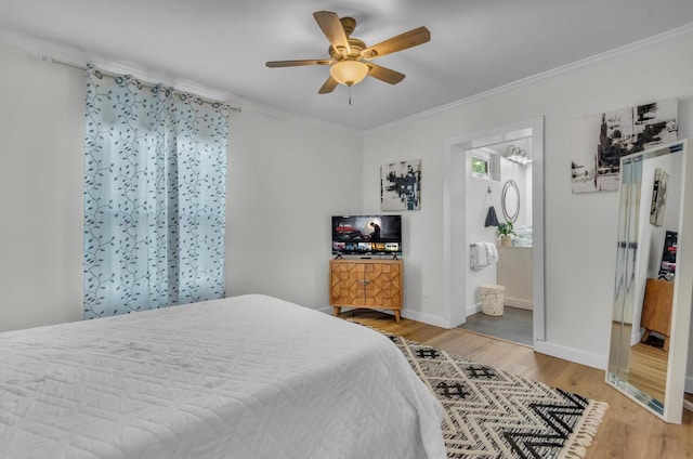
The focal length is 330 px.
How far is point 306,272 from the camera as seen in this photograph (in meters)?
3.98

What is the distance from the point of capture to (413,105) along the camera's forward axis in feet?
11.8

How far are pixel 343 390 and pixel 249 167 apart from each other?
2801 millimetres

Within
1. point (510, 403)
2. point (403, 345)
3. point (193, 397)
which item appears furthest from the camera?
point (403, 345)

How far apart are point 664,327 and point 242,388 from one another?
2551mm

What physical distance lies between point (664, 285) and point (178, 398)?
2799mm

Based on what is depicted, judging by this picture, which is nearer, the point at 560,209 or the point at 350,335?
the point at 350,335

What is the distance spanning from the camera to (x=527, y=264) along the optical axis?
15.2ft

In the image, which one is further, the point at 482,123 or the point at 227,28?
the point at 482,123

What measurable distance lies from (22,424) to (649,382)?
3.07m

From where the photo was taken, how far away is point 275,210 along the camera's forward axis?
3691mm

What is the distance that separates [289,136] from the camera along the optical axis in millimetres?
3834

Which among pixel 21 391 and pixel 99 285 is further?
pixel 99 285

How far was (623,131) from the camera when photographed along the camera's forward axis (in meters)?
2.49

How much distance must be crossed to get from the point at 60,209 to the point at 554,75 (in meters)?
4.13

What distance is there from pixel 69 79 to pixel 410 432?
327cm

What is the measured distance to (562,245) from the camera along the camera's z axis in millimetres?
2818

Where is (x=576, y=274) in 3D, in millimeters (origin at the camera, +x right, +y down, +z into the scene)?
(1942, 379, 2744)

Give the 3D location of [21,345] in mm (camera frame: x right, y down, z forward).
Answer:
(-1401, 501, 1400)

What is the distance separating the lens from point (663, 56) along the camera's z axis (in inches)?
92.2

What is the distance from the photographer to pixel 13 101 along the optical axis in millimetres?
2240

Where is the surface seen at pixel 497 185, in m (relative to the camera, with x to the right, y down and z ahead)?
(2.33, -0.68, 5.02)

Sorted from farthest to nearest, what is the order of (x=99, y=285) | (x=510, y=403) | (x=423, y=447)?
1. (x=99, y=285)
2. (x=510, y=403)
3. (x=423, y=447)
